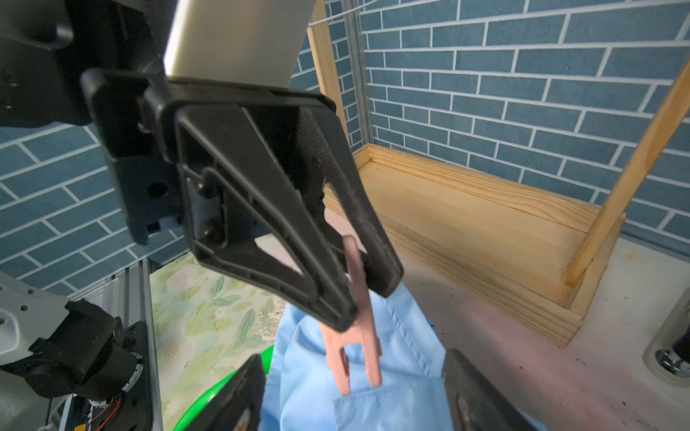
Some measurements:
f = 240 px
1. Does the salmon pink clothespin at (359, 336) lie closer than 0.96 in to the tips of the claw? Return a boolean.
true
